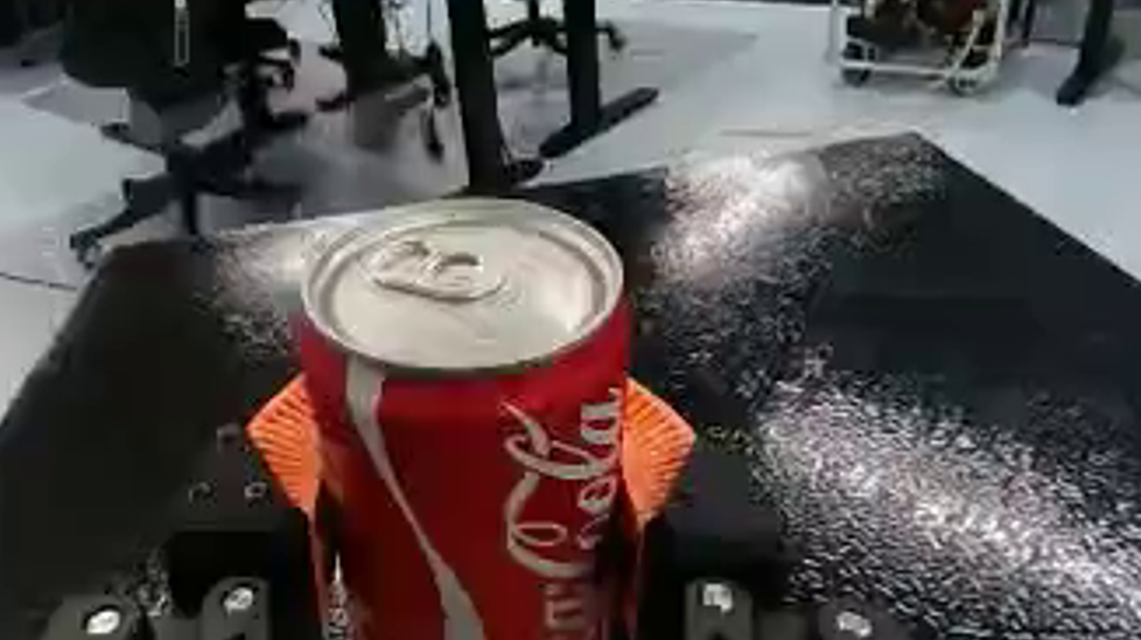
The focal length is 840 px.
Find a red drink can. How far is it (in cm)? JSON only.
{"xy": [470, 473], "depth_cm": 13.6}
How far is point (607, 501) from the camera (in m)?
0.151
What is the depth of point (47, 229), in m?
2.532
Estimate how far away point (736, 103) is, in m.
2.819
